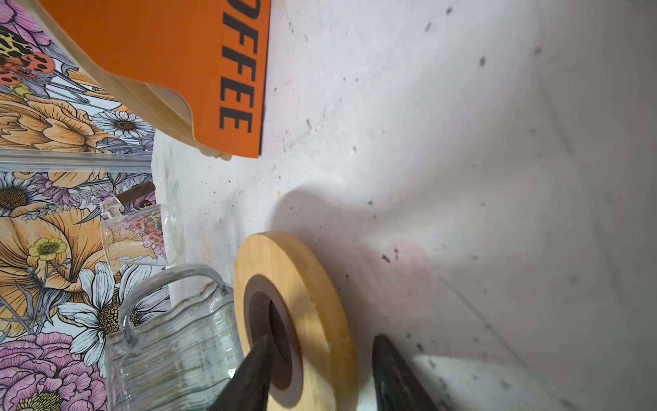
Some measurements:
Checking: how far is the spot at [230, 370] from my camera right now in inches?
6.6
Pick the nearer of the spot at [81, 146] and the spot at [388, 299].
spot at [388, 299]
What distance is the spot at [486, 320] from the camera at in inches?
2.6
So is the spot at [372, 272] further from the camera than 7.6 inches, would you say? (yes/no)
no
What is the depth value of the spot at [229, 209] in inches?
8.7
